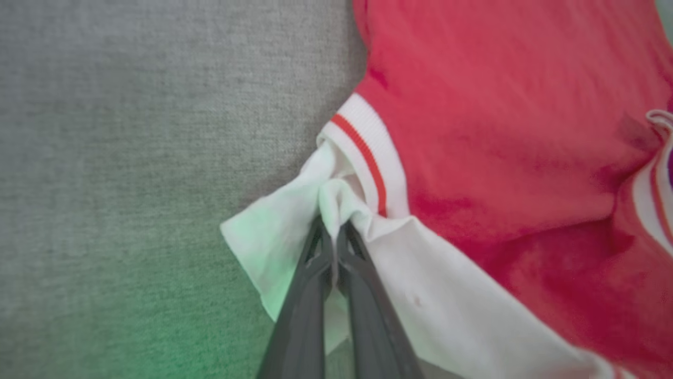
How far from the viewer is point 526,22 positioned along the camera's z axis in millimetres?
167

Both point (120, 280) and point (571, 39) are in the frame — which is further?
point (571, 39)

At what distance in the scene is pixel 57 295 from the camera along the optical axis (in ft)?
0.275

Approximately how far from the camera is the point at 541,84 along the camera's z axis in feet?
0.565

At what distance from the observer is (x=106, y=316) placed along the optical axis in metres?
0.088

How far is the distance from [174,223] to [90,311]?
0.132 feet

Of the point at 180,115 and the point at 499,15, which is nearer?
the point at 180,115

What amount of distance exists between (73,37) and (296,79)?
86 mm

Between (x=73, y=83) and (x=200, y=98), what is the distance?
0.145 ft

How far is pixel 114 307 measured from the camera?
8.9cm

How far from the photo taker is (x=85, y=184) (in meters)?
0.088

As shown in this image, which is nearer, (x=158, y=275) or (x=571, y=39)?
(x=158, y=275)

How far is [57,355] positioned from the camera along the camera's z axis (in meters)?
0.083

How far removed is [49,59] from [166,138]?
0.052 metres

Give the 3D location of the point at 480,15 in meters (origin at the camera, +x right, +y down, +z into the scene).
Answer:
(0.089, -0.104, 0.155)

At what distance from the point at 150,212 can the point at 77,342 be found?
0.166 feet

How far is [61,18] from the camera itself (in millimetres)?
92

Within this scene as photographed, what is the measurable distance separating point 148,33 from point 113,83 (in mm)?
24

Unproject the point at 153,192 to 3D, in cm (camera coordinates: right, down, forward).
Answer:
(-6.6, 0.3, 9.4)

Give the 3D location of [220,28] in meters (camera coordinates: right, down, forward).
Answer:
(-0.048, -0.065, 0.106)

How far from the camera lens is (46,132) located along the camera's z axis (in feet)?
0.283
